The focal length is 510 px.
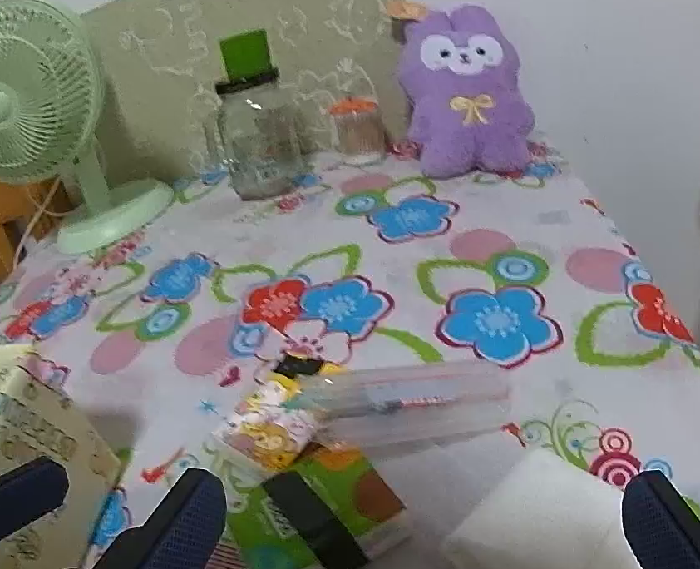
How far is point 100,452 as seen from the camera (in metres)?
0.254

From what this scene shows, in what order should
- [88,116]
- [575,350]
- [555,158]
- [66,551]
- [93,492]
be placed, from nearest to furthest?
[66,551]
[93,492]
[575,350]
[88,116]
[555,158]

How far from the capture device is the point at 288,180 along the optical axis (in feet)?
1.867

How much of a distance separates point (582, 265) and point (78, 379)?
0.399 meters

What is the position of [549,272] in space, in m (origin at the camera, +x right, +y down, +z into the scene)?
(0.146, -0.011, 0.359)

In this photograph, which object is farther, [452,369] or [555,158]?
[555,158]

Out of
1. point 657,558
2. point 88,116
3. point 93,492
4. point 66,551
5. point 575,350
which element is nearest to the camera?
point 657,558

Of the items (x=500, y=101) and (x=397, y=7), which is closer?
(x=500, y=101)

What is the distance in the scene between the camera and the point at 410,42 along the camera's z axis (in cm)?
54.9

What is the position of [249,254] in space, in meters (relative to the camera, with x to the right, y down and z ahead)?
(-0.092, -0.028, 0.465)

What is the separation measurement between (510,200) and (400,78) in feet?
0.686

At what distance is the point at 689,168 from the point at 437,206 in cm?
46.8

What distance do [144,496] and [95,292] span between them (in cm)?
28.4

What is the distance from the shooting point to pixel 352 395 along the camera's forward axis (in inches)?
9.24

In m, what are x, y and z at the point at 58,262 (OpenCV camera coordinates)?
(-0.366, -0.035, 0.566)

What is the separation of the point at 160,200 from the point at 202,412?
402 millimetres

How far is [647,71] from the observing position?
22.55 inches

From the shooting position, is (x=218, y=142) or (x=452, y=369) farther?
(x=218, y=142)

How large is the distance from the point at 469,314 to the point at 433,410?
0.115m

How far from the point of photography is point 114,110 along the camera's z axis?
2.176 ft

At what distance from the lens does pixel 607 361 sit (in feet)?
0.896

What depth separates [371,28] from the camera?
0.593m

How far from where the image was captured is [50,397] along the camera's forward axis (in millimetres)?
224
